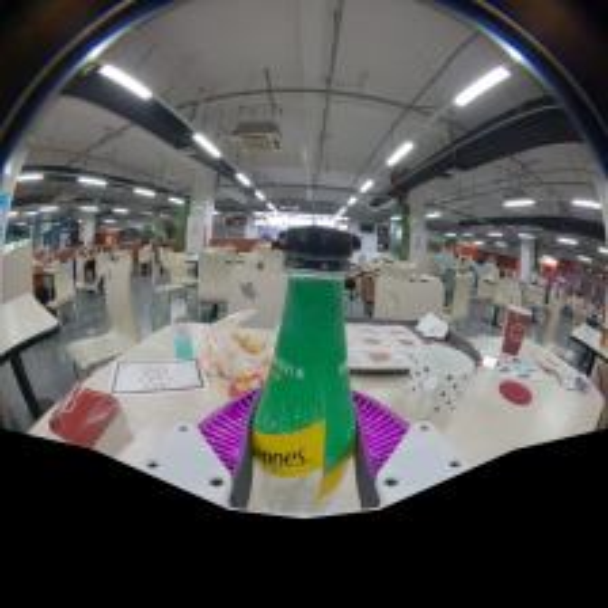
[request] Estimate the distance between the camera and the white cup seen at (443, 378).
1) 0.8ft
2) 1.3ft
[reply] 1
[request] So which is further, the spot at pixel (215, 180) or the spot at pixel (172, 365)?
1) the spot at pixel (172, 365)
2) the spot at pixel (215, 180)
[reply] 2
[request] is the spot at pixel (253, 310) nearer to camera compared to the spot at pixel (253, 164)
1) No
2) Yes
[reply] 2
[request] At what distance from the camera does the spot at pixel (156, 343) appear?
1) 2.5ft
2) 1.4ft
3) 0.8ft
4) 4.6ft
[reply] 2
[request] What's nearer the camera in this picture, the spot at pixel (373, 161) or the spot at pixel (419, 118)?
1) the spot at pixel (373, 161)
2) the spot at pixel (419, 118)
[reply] 2
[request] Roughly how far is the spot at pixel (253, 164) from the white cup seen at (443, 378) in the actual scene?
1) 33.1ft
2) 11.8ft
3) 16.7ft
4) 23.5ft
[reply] 4
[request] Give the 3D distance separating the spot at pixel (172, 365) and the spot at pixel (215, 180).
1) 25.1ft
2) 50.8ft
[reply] 1
